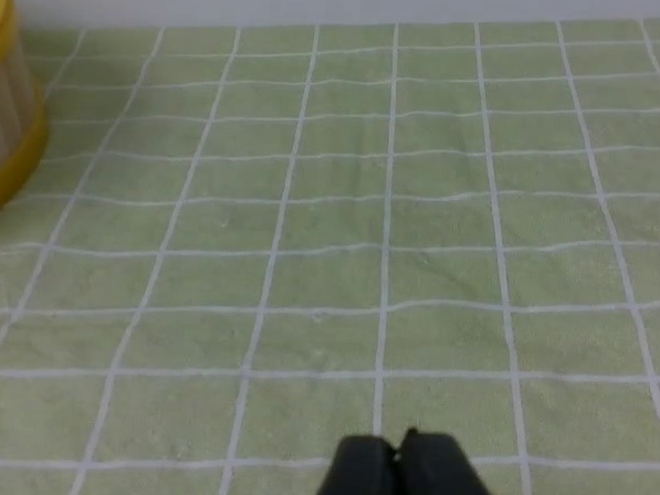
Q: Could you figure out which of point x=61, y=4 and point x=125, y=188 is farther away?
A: Point x=61, y=4.
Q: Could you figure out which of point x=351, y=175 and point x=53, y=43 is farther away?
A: Point x=53, y=43.
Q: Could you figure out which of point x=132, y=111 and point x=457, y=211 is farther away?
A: Point x=132, y=111.
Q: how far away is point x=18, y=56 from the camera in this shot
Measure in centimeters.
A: Roughly 48.3 cm.
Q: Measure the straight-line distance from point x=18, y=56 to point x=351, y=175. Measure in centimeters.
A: Roughly 16.8 cm.
